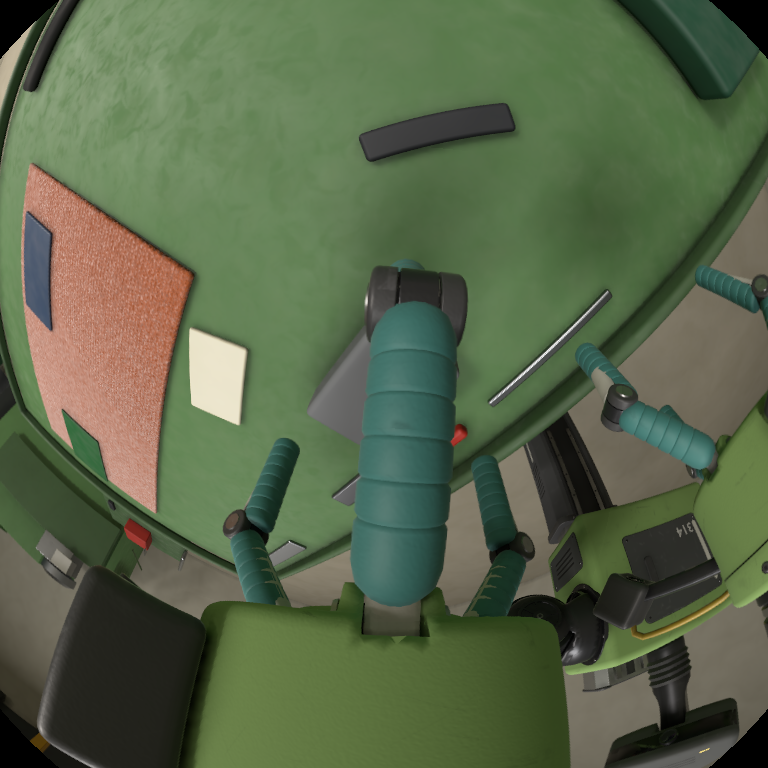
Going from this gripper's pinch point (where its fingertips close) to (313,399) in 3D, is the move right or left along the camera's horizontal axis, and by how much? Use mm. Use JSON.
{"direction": "left", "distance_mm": 81}

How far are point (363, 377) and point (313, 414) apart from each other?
7.9cm

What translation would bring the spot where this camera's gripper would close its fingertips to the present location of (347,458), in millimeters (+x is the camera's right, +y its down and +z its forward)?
(-58, 100, 311)

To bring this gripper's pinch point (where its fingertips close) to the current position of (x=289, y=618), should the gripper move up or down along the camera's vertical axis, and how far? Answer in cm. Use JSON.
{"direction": "down", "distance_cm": 2.0}

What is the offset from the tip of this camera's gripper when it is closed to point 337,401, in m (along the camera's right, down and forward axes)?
(-0.052, 0.007, 0.185)

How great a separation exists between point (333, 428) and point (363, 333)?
0.120 m

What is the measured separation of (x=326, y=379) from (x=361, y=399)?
0.151ft

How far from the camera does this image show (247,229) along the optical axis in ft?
0.863

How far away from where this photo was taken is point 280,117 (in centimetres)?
19.5

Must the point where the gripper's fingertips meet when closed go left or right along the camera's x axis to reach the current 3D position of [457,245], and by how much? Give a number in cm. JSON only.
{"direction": "right", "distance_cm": 6.6}

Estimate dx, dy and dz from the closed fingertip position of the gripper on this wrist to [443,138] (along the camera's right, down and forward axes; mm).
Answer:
(48, -222, 66)

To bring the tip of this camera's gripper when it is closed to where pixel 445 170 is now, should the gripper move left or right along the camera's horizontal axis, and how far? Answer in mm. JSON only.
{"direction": "right", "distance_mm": 52}

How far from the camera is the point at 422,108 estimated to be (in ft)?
0.615

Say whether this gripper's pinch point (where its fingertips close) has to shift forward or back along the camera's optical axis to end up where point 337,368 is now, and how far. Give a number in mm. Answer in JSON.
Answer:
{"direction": "forward", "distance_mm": 170}

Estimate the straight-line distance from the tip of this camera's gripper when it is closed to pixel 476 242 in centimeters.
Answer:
21.1

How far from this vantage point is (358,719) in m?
0.019

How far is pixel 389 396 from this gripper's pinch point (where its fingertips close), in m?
0.091

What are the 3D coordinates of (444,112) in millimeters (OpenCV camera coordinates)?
(52, -232, 182)

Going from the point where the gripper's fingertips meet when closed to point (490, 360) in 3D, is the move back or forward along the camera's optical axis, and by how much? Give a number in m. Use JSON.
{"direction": "forward", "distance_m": 0.198}

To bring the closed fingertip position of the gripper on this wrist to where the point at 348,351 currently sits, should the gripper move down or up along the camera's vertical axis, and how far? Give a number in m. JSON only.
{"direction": "up", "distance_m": 0.044}
